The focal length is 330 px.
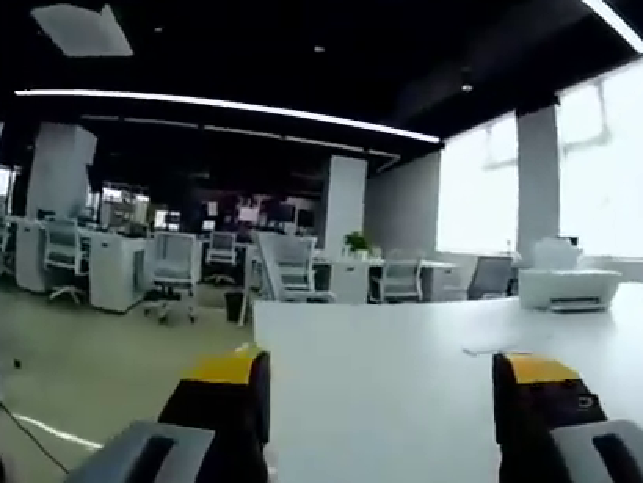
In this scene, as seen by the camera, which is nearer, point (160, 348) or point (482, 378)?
point (482, 378)

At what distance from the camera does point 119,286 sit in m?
2.896

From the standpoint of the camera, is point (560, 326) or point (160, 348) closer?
point (560, 326)

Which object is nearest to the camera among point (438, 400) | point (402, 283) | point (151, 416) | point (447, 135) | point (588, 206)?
point (438, 400)

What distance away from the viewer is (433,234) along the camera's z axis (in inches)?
197.78

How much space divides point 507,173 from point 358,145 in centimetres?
287.4

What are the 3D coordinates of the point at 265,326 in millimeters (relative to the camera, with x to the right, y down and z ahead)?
(-147, 221, 828)

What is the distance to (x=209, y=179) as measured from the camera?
5736mm

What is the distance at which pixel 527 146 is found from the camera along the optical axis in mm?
3036

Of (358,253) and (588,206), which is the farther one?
(358,253)

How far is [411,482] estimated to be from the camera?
0.256m

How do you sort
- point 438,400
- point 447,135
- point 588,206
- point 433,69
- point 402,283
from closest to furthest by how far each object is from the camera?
point 438,400
point 588,206
point 433,69
point 402,283
point 447,135

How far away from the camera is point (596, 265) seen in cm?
213.6

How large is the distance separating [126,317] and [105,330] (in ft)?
1.597

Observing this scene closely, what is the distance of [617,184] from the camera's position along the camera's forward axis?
196.7 cm

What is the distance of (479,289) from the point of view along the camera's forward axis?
2810 mm

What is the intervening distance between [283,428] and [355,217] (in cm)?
590.4

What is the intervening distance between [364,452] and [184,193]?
599.1cm

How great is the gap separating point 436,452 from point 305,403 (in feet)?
0.654

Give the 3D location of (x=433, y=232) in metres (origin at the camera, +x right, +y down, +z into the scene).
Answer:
(1.771, -0.120, 5.026)

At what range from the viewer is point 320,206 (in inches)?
247.48

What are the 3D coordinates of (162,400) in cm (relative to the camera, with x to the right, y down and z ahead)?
(-94.5, 92.7, 158.5)

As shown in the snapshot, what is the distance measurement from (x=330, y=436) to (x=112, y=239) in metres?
3.274
